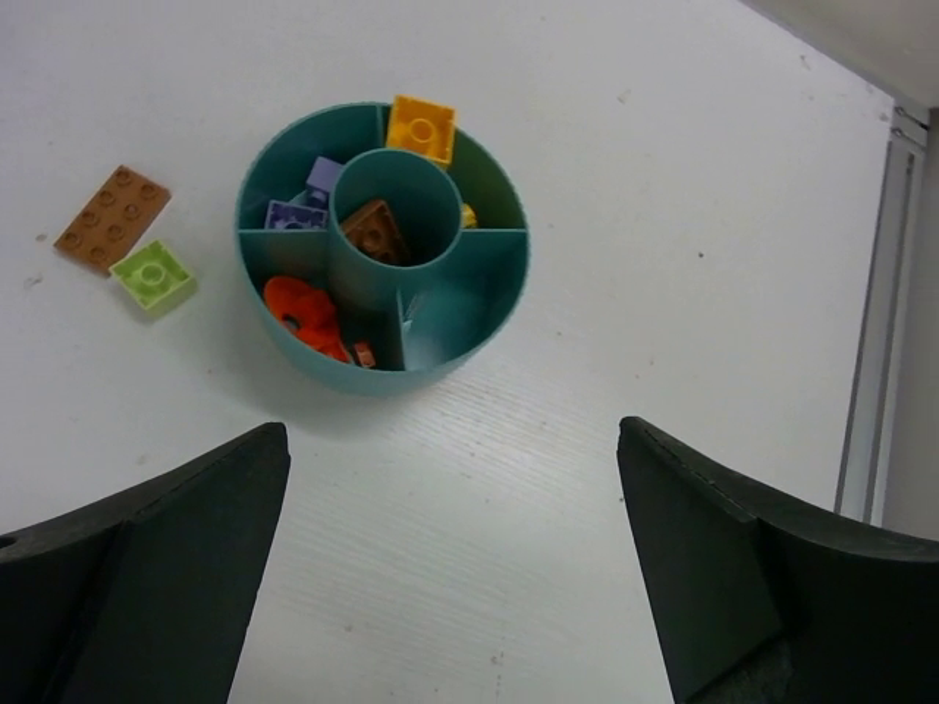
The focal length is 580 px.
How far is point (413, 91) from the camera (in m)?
0.425
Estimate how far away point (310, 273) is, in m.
0.318
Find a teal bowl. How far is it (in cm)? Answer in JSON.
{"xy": [429, 314], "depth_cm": 37.0}
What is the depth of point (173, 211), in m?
0.358
